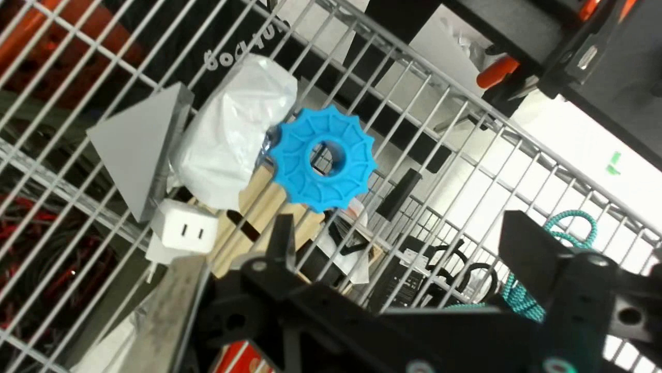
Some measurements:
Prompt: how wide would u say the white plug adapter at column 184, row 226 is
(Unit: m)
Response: 0.033m

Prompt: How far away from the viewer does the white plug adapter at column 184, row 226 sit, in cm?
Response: 27.7cm

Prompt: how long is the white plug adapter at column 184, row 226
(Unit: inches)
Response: 1.9in

